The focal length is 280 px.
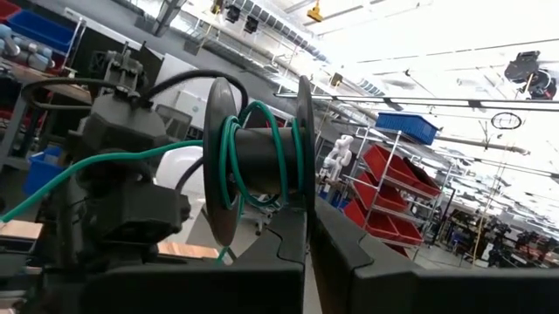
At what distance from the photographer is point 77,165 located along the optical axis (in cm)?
21.5

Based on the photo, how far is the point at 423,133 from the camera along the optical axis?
2.93 meters

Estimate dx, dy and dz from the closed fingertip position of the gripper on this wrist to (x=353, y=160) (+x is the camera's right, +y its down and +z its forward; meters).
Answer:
(0.901, 0.002, 3.448)

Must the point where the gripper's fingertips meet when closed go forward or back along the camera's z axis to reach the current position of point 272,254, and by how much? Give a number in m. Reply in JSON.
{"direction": "back", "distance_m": 0.047}

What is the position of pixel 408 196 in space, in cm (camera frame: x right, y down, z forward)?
(158.1, 47.6, 349.0)

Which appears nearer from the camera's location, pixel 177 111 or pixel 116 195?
pixel 116 195

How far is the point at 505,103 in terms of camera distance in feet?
9.86

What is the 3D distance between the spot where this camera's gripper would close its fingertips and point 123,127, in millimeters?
185

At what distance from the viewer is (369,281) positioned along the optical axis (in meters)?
0.05

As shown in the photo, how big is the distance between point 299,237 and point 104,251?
0.20 metres

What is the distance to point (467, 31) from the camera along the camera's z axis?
3.20 m

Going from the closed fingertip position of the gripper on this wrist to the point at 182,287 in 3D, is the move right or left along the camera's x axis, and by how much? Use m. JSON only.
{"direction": "left", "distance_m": 0.023}

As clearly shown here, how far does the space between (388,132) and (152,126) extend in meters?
3.15

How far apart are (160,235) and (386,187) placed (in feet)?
10.48

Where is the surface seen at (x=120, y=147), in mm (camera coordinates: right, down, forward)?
(-133, -9, 231)

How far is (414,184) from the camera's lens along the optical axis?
125.74 inches

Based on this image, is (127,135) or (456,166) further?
(456,166)

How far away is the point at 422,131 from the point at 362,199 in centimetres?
94.0

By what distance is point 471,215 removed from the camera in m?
5.17

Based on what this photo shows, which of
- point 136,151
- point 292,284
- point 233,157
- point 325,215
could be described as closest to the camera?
point 292,284

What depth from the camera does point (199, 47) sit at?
511.0 centimetres

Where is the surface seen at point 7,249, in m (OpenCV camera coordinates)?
(-0.514, 0.171, 0.527)

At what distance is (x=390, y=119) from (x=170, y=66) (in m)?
3.19

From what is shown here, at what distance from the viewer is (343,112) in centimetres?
535.4

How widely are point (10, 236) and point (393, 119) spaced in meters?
3.18

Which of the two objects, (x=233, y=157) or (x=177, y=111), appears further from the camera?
(x=177, y=111)

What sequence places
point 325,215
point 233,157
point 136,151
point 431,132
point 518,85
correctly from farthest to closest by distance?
point 518,85 → point 431,132 → point 136,151 → point 233,157 → point 325,215
